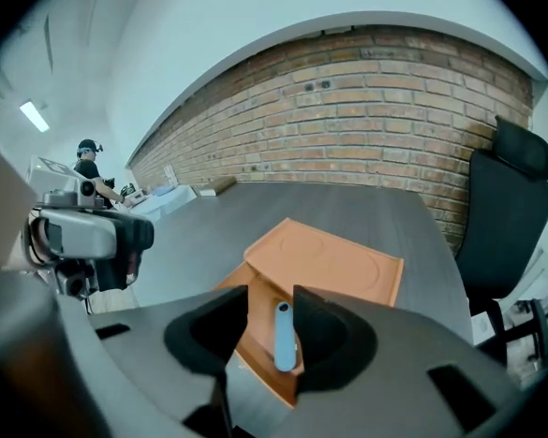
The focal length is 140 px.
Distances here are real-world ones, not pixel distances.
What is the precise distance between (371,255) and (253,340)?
0.240 meters

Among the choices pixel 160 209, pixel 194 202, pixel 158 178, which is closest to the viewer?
pixel 194 202

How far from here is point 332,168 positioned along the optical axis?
600mm

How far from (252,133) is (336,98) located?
45.0 cm

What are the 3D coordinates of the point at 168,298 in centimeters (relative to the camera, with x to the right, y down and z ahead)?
(-26.1, 19.6, 27.1)

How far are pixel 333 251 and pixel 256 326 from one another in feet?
0.615

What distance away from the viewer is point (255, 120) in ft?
2.106

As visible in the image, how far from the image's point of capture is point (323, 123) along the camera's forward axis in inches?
20.09

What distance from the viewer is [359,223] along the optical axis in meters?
0.379

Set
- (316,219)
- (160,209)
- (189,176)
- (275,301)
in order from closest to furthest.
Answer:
1. (275,301)
2. (316,219)
3. (160,209)
4. (189,176)

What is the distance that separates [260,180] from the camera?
0.837 meters

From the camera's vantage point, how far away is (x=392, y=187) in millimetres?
497

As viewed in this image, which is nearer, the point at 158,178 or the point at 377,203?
the point at 377,203

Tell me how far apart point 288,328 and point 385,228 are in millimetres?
352

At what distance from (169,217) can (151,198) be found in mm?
830

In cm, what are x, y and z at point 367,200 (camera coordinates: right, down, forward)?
(34.5, -6.7, 46.4)

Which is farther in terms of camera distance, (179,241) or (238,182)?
(238,182)

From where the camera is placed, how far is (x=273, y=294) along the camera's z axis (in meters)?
0.253

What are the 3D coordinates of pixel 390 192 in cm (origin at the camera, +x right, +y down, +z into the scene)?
(47.7, -10.9, 48.0)

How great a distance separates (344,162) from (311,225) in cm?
35.9

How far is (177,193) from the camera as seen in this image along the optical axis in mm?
1196

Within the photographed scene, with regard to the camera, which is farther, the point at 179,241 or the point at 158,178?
the point at 158,178

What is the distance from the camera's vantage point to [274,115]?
0.585 m
